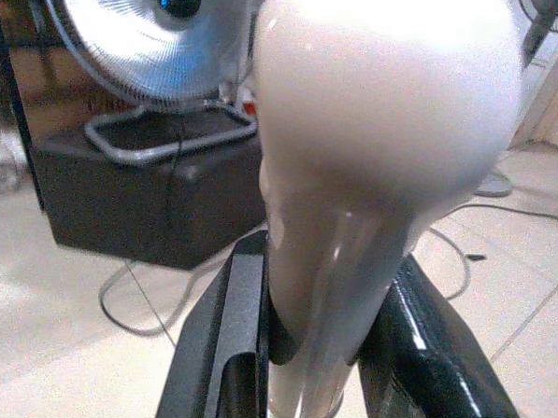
Question: I need the actual distance from the pale broom handle @ [380, 120] to the point at [55, 144], not the on-screen one. (Unit: millimetres)
Answer: 892mm

Question: I need the actual distance from the point at [225, 328] to the point at [140, 284], not the on-screen one. (Unit: millimetres)
Answer: 888mm

Question: I need the actual distance from the point at [410, 280] to the point at [313, 332], not the on-screen one. (Unit: millimetres)
Answer: 20mm

